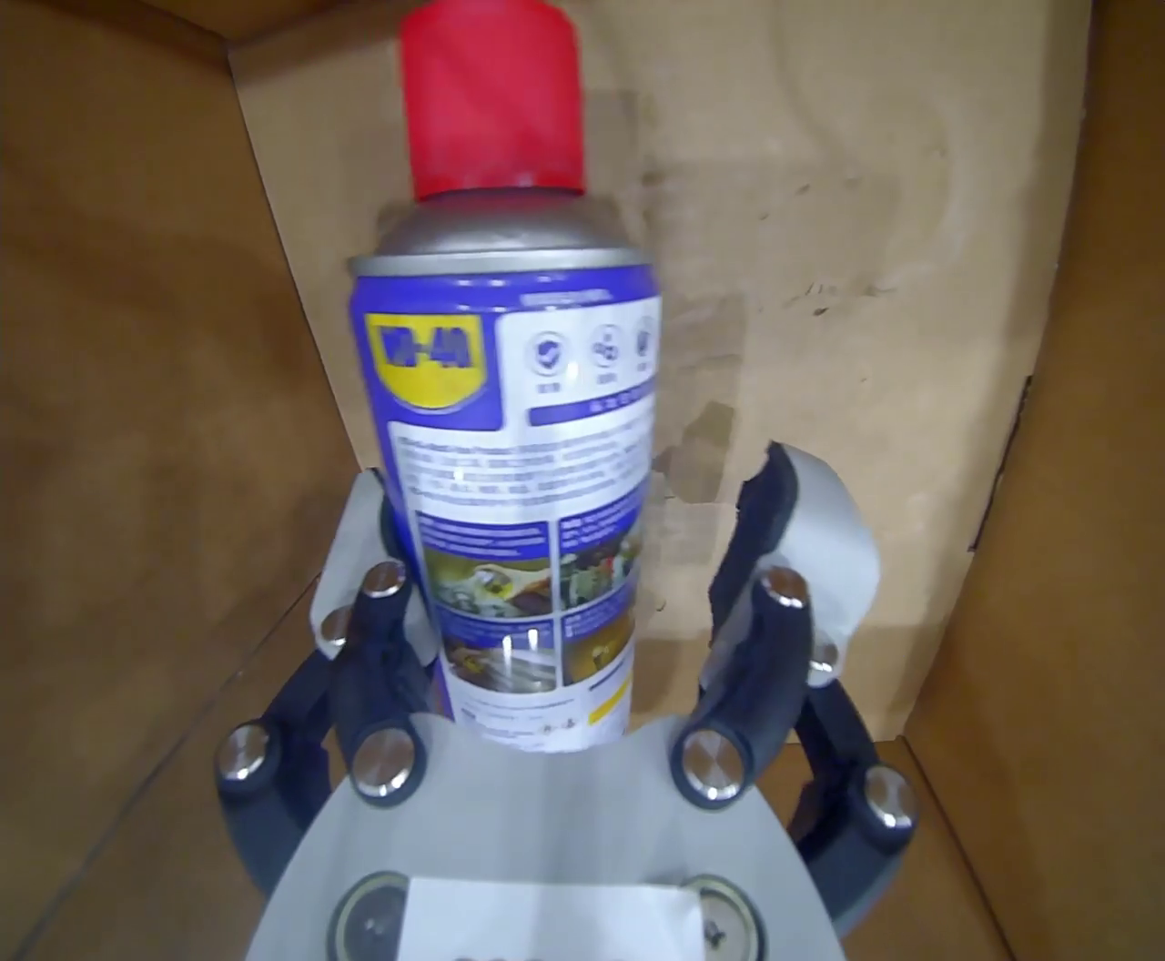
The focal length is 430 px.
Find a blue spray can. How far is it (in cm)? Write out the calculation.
Pixel: (517, 440)
Edge pixels: (362, 375), (656, 375)
Size in the image = 656 − 362 = 294 px
Real size ≈ 5.2 cm
Distance from the camera = focal length × real size ÷ size in the image = 430 × 5.2 ÷ 294 = 7.6 cm
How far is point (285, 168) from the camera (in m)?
0.111
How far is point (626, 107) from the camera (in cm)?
10.0
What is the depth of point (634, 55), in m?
0.095
